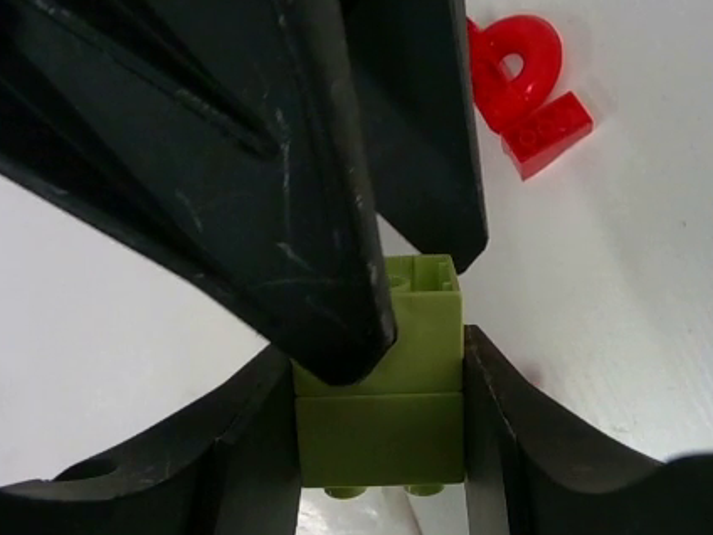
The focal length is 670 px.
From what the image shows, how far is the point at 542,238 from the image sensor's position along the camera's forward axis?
10.15 inches

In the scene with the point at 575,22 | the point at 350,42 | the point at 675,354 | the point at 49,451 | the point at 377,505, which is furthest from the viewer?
the point at 49,451

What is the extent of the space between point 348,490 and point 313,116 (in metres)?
0.079

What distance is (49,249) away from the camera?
44.4 centimetres

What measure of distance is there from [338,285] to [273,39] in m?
0.033

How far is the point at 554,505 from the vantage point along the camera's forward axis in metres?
0.048

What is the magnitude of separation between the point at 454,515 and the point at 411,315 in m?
0.184

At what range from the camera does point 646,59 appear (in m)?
0.238

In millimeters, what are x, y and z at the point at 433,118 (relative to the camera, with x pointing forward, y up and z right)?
(142, 32, 17)

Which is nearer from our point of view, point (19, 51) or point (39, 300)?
point (19, 51)

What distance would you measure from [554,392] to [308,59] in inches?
8.00

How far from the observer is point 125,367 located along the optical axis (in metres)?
0.395

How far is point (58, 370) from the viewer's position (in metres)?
0.431

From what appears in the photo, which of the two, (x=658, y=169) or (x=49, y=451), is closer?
(x=658, y=169)

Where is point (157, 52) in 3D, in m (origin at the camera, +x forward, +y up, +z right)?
(0.089, 0.028, -0.026)

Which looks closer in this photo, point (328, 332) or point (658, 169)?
point (328, 332)

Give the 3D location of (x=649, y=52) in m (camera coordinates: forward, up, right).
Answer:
(0.237, 0.080, 0.109)

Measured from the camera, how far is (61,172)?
0.095 meters

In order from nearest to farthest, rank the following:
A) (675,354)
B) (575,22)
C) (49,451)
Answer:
(675,354) → (575,22) → (49,451)

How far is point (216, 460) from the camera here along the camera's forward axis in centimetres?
8.1

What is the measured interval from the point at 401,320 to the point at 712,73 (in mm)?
176

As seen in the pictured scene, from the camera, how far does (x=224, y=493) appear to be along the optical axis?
0.079 metres

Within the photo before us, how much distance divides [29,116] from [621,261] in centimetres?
20.5
